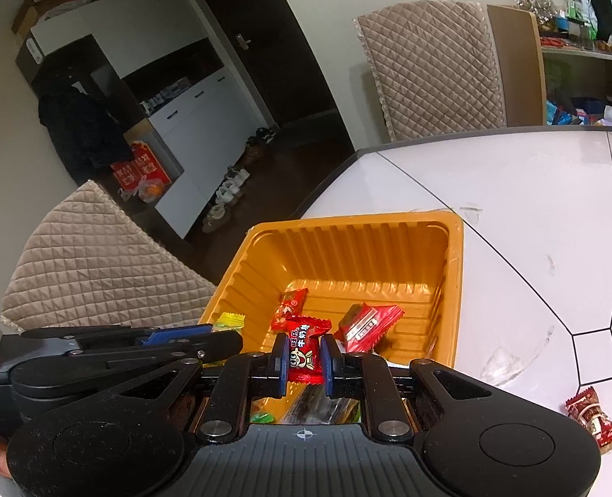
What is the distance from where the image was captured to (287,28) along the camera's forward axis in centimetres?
216.8

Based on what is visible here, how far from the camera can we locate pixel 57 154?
1.379 m

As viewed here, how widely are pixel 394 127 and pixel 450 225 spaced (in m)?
0.883

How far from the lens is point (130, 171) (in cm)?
190.3

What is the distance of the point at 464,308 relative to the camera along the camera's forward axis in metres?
0.235

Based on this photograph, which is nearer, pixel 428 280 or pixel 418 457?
pixel 418 457

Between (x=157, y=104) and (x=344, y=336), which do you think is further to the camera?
(x=157, y=104)

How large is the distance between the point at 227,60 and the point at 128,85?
1.191m

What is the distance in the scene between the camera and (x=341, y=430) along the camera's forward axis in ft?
0.180

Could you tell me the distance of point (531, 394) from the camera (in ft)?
0.521

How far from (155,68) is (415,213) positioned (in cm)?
239.3

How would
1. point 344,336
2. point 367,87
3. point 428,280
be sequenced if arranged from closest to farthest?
point 344,336, point 428,280, point 367,87

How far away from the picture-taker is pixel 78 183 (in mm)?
1534

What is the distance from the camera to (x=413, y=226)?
0.784 ft

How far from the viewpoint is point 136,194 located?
1889 millimetres

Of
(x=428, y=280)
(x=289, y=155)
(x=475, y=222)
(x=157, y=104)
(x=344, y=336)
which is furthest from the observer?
(x=289, y=155)

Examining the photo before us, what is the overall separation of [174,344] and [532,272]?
29.4 centimetres

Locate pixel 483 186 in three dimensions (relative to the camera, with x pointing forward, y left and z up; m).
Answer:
(0.322, -0.219, 0.080)

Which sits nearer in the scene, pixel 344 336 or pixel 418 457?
pixel 418 457

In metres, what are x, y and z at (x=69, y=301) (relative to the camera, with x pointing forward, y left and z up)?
(0.556, 0.569, -0.116)

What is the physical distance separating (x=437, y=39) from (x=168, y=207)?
1811 millimetres

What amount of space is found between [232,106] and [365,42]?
203.4 centimetres

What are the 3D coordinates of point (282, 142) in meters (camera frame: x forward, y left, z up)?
(2.666, 0.214, 0.982)
